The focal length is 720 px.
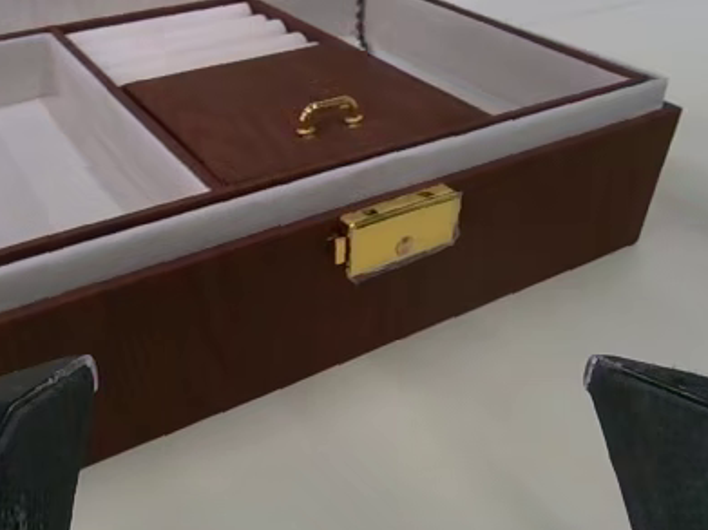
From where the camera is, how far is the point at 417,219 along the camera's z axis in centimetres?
18.4

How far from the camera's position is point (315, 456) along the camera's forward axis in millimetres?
176

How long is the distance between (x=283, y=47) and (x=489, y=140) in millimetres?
96

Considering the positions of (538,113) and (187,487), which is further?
(538,113)

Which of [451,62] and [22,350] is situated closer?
[22,350]

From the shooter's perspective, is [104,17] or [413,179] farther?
[104,17]

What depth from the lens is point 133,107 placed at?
206 millimetres

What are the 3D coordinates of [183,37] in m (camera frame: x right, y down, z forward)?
(-0.065, -0.087, 0.271)

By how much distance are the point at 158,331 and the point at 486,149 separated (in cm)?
10.1

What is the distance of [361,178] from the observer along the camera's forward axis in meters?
0.18

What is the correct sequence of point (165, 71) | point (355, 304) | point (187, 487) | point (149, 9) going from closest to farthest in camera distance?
point (187, 487)
point (355, 304)
point (165, 71)
point (149, 9)

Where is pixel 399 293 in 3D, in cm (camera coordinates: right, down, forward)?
(1.2, 0.8, 20.3)

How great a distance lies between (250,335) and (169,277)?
31 mm

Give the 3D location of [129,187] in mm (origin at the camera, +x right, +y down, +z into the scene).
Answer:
(-67, -23, 209)

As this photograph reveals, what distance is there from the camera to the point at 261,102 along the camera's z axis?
20.9 cm

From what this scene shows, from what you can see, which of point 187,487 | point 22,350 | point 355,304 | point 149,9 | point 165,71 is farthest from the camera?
point 149,9

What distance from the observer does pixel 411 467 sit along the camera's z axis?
0.17 meters

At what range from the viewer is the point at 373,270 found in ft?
0.60

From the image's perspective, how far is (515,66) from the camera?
277 mm

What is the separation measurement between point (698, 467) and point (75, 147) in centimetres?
22.1

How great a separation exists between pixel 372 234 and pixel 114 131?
0.09 meters

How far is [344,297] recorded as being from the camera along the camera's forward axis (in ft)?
0.63
